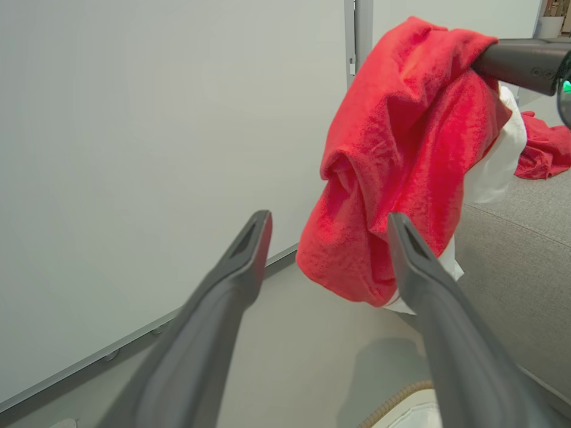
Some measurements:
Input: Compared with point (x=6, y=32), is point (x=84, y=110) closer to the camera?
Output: nope
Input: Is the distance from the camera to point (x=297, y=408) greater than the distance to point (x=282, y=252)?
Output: nope
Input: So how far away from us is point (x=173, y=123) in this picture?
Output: The range from the camera to point (x=173, y=123) is 47.6 centimetres.
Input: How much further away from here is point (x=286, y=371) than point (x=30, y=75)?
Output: Relative to the camera, point (x=286, y=371) is deeper than point (x=30, y=75) by 20.4 centimetres.
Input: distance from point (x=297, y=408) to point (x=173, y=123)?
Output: The actual distance between point (x=297, y=408) and point (x=173, y=123) is close to 51.8 centimetres.
